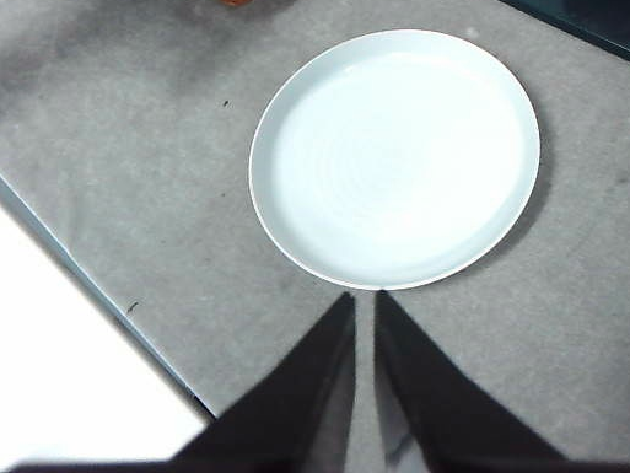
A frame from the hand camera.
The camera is 13 inches above the work surface.
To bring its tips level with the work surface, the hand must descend 8 inches.
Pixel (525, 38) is 0 inches above the work surface.
